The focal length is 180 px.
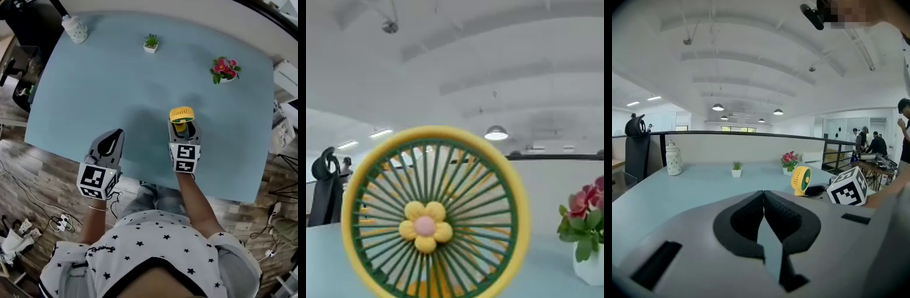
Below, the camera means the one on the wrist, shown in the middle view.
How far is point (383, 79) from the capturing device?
128.31 inches

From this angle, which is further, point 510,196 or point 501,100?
point 501,100

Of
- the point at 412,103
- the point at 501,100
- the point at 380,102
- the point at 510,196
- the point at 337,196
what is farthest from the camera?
the point at 501,100

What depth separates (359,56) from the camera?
2.842 m

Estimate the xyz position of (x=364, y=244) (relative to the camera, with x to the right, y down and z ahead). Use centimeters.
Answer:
(-4.1, 4.1, 6.8)

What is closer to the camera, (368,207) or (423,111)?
(368,207)

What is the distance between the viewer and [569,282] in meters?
0.199

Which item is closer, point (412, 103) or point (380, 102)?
point (380, 102)

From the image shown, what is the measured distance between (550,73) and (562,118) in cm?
184.3

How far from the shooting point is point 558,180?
1.701 feet

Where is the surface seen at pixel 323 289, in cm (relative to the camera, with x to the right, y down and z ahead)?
(-17.9, 17.5, 15.5)

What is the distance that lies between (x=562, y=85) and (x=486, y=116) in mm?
2211

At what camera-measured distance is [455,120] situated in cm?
550.9

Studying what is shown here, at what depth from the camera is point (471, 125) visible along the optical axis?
20.496 feet

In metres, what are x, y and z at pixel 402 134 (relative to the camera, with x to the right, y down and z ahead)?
(-0.022, -0.007, 0.080)

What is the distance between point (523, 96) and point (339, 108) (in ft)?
13.842

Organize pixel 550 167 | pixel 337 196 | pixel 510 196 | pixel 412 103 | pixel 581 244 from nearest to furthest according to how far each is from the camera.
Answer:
1. pixel 510 196
2. pixel 581 244
3. pixel 550 167
4. pixel 337 196
5. pixel 412 103

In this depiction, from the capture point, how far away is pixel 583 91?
4295 mm

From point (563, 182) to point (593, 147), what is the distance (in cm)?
635.4

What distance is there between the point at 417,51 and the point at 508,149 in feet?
14.623

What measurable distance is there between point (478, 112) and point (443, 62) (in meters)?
1.969

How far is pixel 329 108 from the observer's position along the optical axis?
2.399m

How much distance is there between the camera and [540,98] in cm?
489.7
